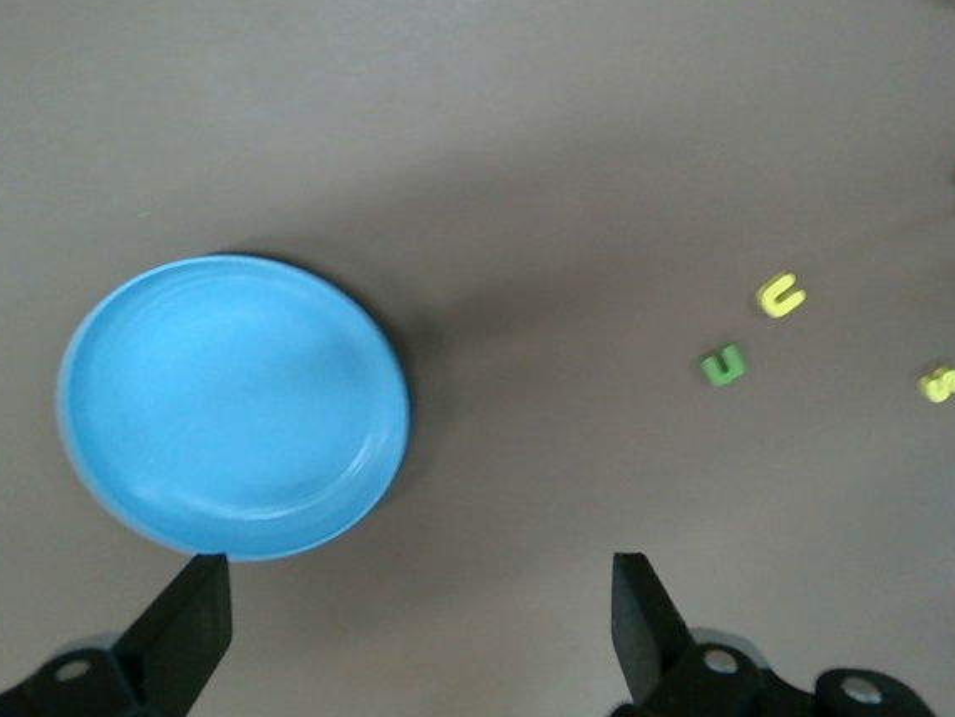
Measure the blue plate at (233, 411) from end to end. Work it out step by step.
True span ≈ 19.9 cm
Edges: (57, 407), (407, 407)
Apparent span = 407 - 57 = 350 px
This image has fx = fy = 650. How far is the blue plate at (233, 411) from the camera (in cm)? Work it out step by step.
Distance = focal length × true span / apparent span = 650 × 19.9 / 350 = 37.0 cm
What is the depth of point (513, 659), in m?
0.487
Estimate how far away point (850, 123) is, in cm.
38.6
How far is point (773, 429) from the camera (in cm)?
44.6
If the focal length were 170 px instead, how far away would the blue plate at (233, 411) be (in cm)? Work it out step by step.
Distance = focal length × true span / apparent span = 170 × 19.9 / 350 = 9.7 cm
